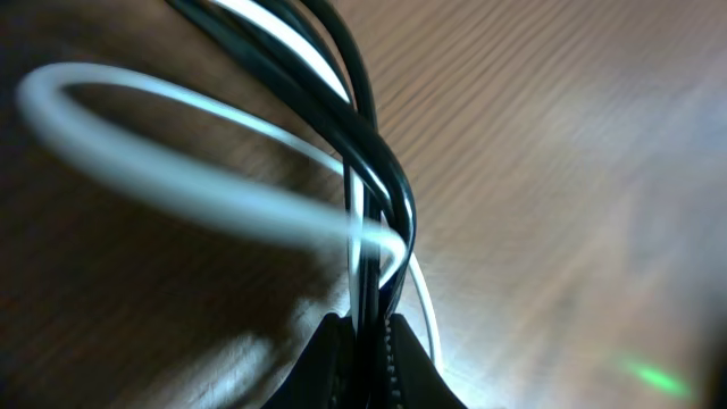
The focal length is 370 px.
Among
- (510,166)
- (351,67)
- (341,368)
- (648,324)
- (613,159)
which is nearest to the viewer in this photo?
(341,368)

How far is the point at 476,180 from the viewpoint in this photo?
0.134 m

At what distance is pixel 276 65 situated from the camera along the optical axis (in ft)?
0.282

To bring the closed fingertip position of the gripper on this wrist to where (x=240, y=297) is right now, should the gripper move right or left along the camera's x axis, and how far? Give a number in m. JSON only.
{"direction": "left", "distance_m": 0.032}

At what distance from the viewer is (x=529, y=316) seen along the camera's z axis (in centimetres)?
15.8

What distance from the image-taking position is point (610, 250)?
184mm

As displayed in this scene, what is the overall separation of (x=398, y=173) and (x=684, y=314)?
0.842ft

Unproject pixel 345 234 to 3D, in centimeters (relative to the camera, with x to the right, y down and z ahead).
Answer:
(-0.6, 0.9, 11.0)

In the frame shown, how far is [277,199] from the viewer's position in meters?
0.100

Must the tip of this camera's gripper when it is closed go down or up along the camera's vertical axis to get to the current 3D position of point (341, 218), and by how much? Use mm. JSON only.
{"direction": "up", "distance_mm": 30}

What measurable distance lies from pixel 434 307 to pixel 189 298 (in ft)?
0.262

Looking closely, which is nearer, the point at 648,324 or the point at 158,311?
the point at 158,311

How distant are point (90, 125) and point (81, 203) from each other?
0.056 feet

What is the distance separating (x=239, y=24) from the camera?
0.085m

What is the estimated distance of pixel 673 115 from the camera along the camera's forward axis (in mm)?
200

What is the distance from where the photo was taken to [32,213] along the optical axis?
0.247 feet

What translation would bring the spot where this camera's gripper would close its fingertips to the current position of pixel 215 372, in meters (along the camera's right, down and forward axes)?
(-0.039, 0.010, 0.001)

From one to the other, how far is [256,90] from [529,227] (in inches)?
4.64

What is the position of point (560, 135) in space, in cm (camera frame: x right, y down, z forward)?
(8.2, -2.9, 15.5)

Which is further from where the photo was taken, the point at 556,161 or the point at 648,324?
the point at 648,324

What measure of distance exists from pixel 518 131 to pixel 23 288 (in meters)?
0.153

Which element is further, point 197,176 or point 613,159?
point 613,159

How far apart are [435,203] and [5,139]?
11.0cm

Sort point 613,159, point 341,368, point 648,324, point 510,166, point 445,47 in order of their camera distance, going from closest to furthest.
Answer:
point 341,368
point 445,47
point 510,166
point 613,159
point 648,324

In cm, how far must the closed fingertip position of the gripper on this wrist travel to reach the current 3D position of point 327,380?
3.3

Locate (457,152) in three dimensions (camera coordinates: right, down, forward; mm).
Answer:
(32, -18, 128)

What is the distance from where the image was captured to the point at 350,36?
3.79 inches
